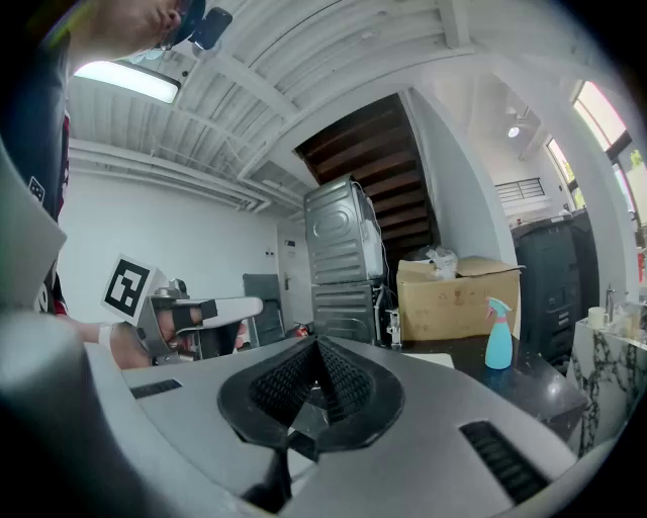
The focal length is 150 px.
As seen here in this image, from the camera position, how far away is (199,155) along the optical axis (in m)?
1.407

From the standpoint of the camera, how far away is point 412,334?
0.593m

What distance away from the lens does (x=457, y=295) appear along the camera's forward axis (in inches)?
19.00

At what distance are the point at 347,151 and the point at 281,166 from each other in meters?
0.821

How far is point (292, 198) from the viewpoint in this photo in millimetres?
2321

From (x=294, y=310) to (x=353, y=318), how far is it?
6.742 ft

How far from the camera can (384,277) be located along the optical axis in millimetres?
1186

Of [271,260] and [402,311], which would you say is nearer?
[402,311]

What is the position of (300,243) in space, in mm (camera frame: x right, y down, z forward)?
(-481, -333, 3234)

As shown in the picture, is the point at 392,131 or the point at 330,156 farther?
the point at 330,156

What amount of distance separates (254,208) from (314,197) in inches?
63.75

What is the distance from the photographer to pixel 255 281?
208.8 centimetres

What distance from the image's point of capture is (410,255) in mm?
1446

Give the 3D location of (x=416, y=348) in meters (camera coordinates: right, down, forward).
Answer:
(0.375, 0.363, 0.509)

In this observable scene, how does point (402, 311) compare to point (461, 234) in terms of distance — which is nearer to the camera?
point (402, 311)

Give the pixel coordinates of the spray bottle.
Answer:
[496,333]

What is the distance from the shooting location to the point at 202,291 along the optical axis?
167.4 cm

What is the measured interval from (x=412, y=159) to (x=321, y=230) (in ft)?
4.527
